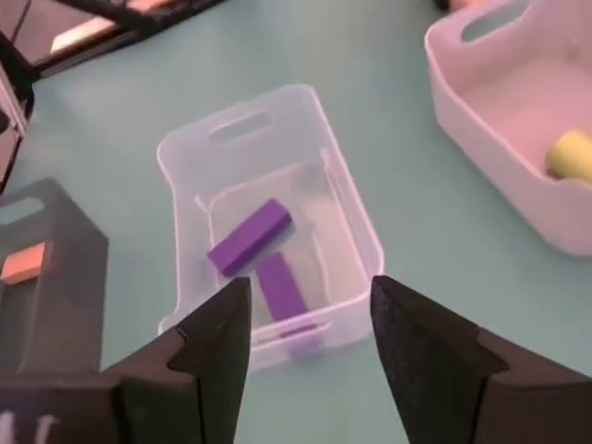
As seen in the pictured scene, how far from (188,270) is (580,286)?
25.8 centimetres

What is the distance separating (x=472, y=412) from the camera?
0.062 meters

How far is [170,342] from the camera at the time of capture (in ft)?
0.217

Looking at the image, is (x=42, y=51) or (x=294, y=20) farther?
(x=42, y=51)

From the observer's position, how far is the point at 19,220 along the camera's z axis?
0.370 metres

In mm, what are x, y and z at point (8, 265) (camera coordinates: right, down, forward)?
(-293, 45, 386)

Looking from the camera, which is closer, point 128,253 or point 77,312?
point 77,312

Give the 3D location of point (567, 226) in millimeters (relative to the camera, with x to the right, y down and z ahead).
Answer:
(161, 3, 246)

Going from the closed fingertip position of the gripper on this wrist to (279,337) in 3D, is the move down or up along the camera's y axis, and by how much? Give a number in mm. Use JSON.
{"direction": "down", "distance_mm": 47}

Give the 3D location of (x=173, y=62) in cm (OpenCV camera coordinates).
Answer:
(-17.4, -22.6, 55.5)

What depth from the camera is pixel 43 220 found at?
37.3cm

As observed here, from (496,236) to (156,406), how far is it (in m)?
0.294

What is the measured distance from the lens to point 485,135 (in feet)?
0.920

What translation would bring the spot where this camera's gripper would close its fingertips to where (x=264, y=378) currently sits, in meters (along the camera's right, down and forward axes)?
(-0.026, 0.089, 0.166)

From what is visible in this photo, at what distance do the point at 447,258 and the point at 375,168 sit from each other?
0.103 m

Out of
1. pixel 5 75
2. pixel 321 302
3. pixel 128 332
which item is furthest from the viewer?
pixel 5 75

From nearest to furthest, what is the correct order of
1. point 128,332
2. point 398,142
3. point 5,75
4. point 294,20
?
point 128,332
point 398,142
point 294,20
point 5,75

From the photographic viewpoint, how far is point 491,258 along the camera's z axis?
0.926 ft

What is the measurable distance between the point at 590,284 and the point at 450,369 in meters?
0.245

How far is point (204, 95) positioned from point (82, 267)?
25.9cm

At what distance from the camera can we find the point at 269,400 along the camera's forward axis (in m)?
0.267

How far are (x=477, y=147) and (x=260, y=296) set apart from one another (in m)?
0.197

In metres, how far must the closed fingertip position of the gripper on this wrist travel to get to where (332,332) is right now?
0.148

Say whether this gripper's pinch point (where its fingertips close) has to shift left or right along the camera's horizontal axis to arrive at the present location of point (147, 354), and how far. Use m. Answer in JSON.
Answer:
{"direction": "left", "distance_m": 0.027}

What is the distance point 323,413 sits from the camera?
0.254m

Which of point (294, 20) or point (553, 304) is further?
point (294, 20)

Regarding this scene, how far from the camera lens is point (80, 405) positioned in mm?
34
